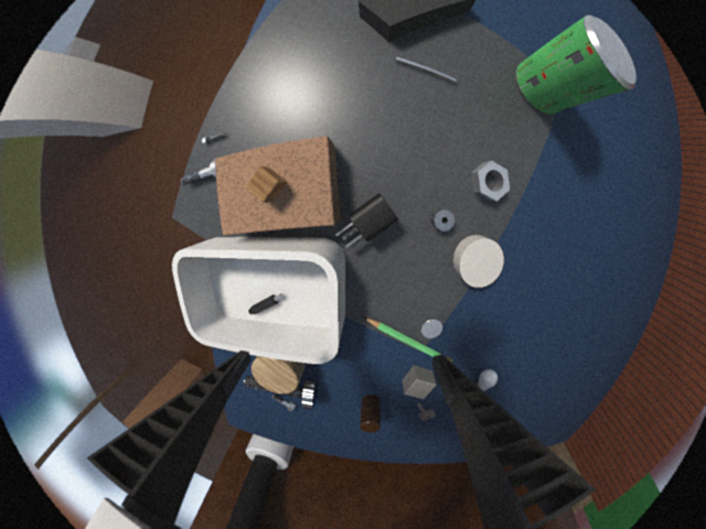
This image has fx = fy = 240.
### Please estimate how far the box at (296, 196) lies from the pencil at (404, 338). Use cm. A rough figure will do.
It's about 18 centimetres.

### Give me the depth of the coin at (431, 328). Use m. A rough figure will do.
It's 0.24 metres away.

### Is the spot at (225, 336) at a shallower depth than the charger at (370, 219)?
No

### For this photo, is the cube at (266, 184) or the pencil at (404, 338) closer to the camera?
It's the cube.

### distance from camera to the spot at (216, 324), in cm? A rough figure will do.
Close to 24 centimetres.

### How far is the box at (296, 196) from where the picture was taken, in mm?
175 millimetres, roughly.

